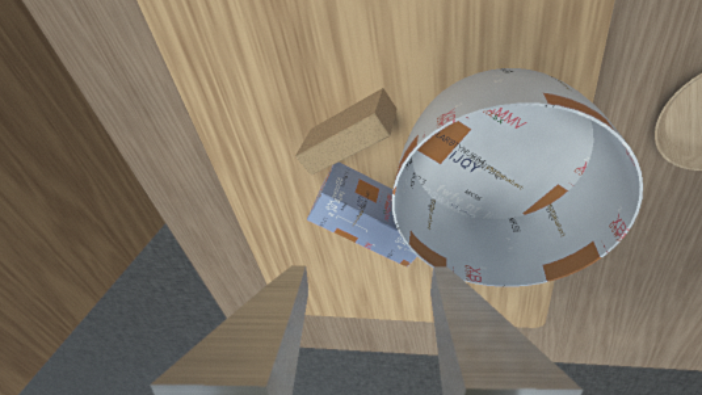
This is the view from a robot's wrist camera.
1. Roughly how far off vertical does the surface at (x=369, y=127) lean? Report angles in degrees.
89
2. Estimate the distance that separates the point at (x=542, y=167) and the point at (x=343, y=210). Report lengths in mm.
144
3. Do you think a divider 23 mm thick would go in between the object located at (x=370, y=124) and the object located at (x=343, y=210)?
no
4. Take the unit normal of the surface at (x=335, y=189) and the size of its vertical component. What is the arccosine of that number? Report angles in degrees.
90
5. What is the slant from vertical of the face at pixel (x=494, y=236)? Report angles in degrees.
8
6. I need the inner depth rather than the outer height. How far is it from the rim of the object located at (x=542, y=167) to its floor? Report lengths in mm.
61
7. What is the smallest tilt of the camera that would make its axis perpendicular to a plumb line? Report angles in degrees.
49
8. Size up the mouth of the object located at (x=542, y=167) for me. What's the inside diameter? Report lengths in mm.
133
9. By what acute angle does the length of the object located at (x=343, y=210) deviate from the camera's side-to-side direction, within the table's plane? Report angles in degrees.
25
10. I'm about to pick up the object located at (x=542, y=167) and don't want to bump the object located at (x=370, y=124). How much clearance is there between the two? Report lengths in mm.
11
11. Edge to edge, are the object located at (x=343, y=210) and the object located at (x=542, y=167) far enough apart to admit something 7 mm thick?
no
